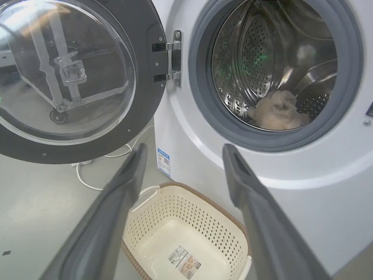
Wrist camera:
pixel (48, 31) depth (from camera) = 301 mm
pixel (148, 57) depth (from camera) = 446 mm
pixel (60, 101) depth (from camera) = 352 mm
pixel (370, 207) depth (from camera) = 310 mm
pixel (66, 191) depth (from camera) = 727 mm
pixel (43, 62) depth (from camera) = 317 mm
